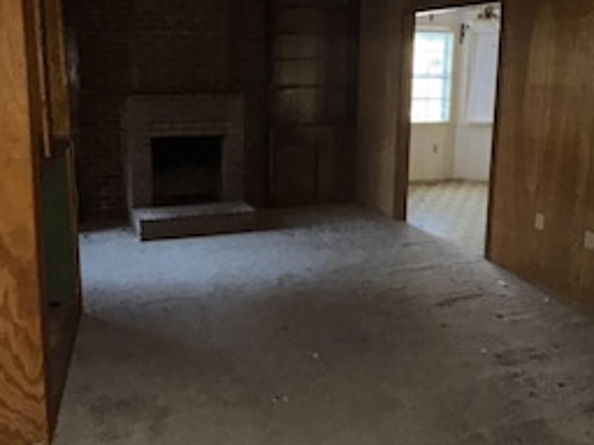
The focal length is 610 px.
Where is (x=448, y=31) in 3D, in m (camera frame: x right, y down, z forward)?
(1.89, -2.46, 7.68)

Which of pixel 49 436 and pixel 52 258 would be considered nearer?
pixel 49 436

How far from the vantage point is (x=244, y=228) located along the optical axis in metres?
5.45

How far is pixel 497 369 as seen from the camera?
123 inches

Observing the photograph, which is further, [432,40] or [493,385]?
[432,40]

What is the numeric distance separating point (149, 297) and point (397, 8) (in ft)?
11.6

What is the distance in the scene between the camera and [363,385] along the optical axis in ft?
9.59

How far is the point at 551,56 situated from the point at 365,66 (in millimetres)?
2461

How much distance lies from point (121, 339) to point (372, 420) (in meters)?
1.42

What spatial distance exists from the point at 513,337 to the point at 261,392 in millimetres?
1492

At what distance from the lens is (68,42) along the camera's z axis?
5161mm

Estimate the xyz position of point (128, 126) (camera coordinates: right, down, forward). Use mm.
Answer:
(-1519, -880, 5281)

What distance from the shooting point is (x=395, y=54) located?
5.74 meters

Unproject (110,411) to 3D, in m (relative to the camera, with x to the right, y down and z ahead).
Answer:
(-0.81, 0.78, 2.65)

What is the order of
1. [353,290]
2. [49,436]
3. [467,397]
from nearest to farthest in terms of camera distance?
[49,436] < [467,397] < [353,290]

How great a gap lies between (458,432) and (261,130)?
13.6ft

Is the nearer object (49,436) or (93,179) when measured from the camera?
(49,436)

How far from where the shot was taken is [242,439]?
250 centimetres

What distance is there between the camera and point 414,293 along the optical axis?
4.10 m

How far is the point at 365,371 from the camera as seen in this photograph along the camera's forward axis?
120 inches

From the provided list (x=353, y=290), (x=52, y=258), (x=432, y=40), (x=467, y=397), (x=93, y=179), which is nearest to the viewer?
(x=467, y=397)

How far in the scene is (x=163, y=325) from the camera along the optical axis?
3.50m

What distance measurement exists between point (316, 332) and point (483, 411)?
991mm
